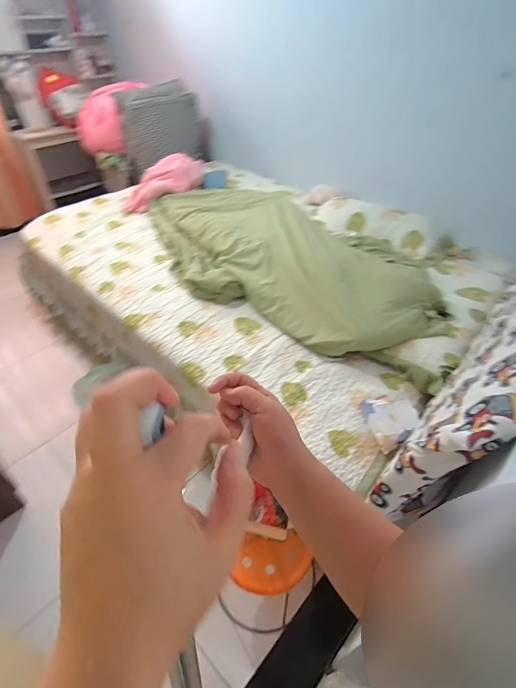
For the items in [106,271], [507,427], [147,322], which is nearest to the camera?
[507,427]

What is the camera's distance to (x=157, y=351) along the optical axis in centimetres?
134.4

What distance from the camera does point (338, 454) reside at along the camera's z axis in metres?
1.005

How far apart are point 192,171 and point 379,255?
3.893ft

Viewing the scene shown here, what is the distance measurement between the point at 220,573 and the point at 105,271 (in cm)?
167.6

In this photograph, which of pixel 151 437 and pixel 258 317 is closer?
pixel 151 437

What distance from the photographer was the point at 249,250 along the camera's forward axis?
5.257 ft

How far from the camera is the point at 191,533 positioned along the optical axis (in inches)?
6.63

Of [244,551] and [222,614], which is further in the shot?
[222,614]

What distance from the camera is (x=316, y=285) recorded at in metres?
1.349

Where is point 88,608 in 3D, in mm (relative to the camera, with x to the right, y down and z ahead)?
(-72, 112, 157)

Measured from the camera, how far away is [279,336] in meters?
1.349

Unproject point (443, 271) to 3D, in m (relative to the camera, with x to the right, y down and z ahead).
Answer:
(0.767, -0.299, 1.516)

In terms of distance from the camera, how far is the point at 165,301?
58.52 inches

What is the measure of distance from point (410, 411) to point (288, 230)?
94.4 cm

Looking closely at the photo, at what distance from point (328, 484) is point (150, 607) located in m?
0.224

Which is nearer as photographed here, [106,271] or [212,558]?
[212,558]

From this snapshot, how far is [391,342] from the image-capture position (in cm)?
121.3

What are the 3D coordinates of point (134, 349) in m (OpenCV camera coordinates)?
(-0.498, 0.021, 1.479)

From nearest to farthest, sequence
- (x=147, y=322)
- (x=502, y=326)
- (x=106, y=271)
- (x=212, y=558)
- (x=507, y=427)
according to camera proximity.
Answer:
(x=212, y=558) < (x=507, y=427) < (x=502, y=326) < (x=147, y=322) < (x=106, y=271)

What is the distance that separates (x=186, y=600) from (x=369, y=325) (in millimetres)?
1152

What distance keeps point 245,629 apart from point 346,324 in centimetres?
100.8

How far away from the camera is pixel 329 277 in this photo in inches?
52.37
